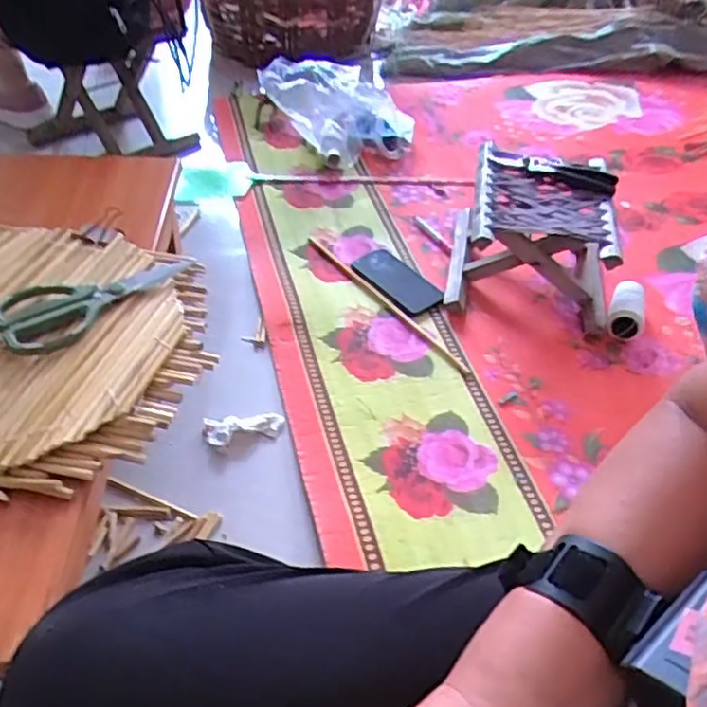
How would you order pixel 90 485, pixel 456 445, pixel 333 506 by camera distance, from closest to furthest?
pixel 90 485
pixel 333 506
pixel 456 445

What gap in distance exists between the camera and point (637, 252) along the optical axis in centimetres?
120.2

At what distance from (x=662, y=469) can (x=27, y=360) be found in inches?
21.52

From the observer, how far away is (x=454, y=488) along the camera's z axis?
32.98 inches

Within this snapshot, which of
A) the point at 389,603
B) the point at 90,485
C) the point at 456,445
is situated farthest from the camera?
the point at 456,445

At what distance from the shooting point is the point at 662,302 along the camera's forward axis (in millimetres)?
1094

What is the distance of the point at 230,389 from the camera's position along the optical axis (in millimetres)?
923

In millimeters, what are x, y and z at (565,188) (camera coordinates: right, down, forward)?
(319, -249, 1005)

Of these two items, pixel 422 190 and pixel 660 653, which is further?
pixel 422 190

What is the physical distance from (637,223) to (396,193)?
0.455 metres

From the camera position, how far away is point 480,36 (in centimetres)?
159.7

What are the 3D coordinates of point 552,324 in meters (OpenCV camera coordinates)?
(0.313, -0.045, 1.046)

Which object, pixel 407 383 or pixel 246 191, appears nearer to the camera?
pixel 407 383

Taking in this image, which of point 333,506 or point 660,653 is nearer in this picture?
point 660,653

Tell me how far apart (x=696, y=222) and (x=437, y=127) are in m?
0.547

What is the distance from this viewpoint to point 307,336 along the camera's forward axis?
1002 mm

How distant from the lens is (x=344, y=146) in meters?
1.274

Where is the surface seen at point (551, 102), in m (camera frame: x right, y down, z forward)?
(0.451, -0.572, 1.521)

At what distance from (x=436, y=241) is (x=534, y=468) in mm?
471

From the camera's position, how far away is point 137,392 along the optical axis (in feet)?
2.006

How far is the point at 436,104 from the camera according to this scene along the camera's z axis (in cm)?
144.6

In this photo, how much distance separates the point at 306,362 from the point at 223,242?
317mm

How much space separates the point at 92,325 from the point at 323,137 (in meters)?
0.751
